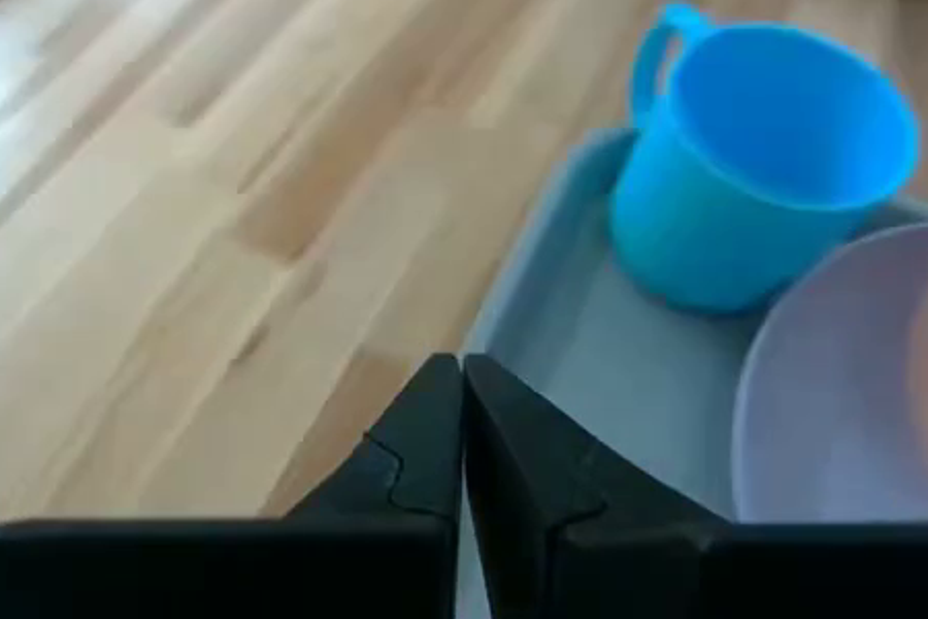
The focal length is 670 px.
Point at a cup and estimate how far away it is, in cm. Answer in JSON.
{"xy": [776, 151], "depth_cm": 26.5}
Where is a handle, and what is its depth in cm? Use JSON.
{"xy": [683, 21], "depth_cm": 26.7}
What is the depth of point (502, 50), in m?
0.374
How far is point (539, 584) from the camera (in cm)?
6.3
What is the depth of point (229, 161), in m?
0.332
